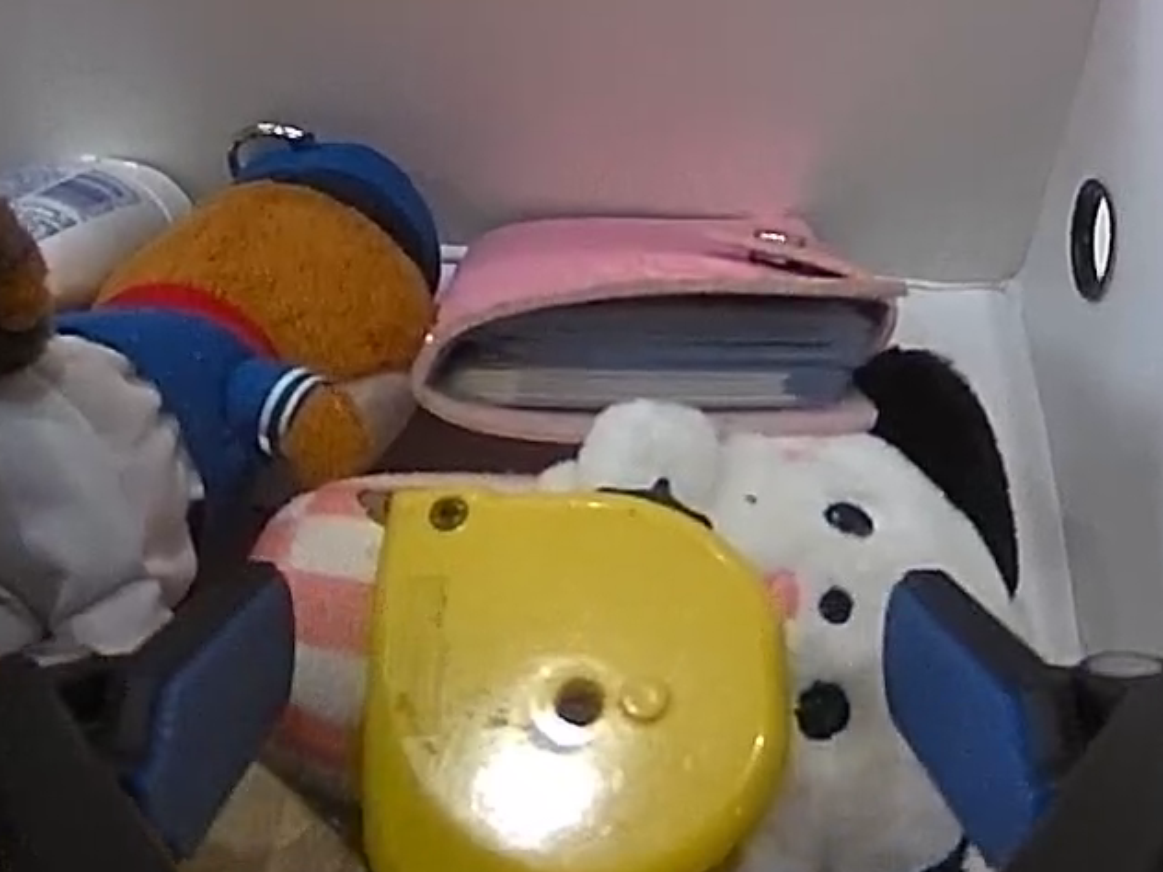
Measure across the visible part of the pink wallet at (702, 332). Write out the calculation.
Real size ≈ 7.0 cm
Edges: (433, 332), (893, 332)
Size in the image = 893 − 433 = 460 px
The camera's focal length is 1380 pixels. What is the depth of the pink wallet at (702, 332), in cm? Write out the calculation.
Depth = focal length × real size / size in the image = 1380 × 7.0 / 460 = 21.0 cm
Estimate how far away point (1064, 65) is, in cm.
25.9
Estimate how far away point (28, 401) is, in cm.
17.4
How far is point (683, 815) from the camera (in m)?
0.139
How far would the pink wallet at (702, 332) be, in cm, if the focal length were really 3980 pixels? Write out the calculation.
Depth = focal length × real size / size in the image = 3980 × 7.0 / 460 = 60.6 cm
